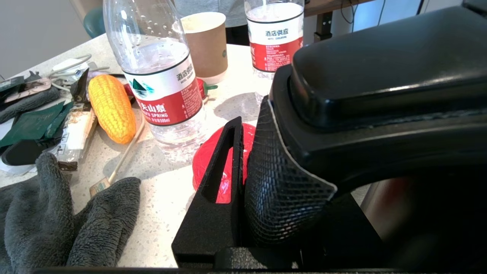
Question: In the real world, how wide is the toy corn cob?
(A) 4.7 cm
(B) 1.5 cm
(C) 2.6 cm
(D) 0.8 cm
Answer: (A) 4.7 cm

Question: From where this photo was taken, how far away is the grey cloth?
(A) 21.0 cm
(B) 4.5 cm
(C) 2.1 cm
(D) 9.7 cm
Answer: (A) 21.0 cm

